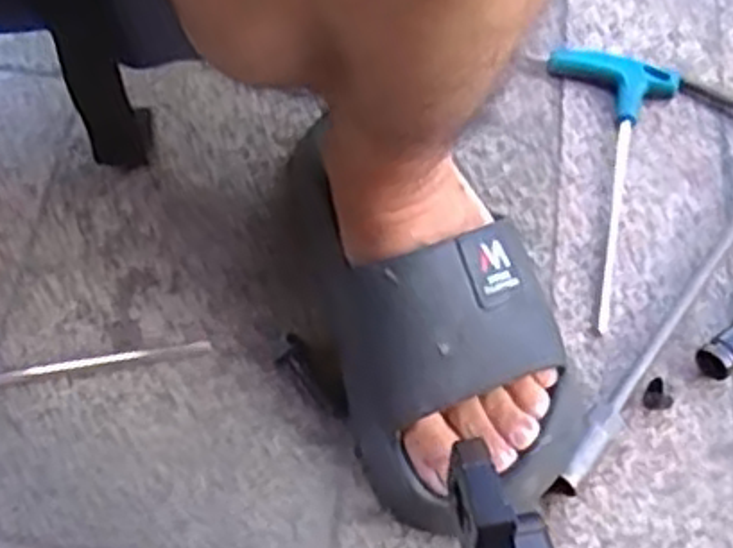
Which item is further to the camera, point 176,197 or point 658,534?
point 176,197

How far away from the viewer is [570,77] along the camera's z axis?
655 mm

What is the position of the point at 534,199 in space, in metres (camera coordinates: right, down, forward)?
(0.099, -0.044, 0.611)

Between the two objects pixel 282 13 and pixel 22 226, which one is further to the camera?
pixel 22 226

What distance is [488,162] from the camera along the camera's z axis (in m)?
0.625

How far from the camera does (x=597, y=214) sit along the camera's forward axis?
0.604m

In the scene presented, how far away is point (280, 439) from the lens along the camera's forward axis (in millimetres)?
534

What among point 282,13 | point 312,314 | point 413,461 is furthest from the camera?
point 312,314

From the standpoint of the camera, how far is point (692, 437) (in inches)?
21.16

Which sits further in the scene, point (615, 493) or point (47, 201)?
point (47, 201)

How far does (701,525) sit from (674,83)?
27.3 cm

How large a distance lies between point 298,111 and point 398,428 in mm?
232

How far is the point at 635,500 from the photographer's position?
51.9cm

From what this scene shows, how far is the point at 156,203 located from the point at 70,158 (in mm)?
68

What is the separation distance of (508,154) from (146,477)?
28.5 centimetres

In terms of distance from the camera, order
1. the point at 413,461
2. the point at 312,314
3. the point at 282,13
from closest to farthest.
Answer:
1. the point at 282,13
2. the point at 413,461
3. the point at 312,314

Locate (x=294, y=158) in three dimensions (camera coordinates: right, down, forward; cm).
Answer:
(-4.2, -6.8, 60.9)

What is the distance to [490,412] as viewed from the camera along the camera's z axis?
1.657 feet

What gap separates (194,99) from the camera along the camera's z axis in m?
0.646

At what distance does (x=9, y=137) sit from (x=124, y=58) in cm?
17.2

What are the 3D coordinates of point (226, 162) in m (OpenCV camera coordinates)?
(-0.084, -0.068, 0.622)

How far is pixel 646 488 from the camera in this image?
20.55 inches

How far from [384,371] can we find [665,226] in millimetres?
201
